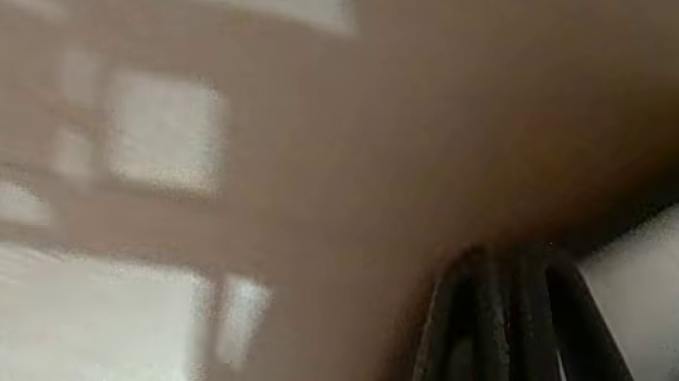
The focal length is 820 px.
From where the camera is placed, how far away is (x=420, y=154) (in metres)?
0.633

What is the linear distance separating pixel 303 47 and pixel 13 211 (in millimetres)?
241

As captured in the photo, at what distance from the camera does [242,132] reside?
62.3 centimetres

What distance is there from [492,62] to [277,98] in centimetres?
16.0

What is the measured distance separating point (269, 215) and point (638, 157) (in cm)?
29.5

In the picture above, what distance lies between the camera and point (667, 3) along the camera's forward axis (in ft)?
2.013

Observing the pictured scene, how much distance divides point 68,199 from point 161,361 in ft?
0.470

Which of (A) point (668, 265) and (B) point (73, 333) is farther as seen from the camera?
(B) point (73, 333)

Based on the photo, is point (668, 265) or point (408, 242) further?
point (408, 242)

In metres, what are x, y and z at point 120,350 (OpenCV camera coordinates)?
(-0.169, 0.126, 0.657)

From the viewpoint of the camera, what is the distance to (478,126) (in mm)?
631

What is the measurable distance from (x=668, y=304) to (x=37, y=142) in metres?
0.444

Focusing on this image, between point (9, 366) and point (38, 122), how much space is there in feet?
0.632

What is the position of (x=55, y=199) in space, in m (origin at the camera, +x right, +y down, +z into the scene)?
(-0.202, 0.009, 0.626)

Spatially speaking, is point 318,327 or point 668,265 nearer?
point 668,265

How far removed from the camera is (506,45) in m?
0.616

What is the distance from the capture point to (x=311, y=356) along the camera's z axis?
2.192ft

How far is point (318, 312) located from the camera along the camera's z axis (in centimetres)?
65.9

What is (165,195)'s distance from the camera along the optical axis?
2.067 ft

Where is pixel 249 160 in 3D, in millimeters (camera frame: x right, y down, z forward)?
(-63, -20, 627)

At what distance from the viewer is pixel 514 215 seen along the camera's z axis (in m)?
0.649
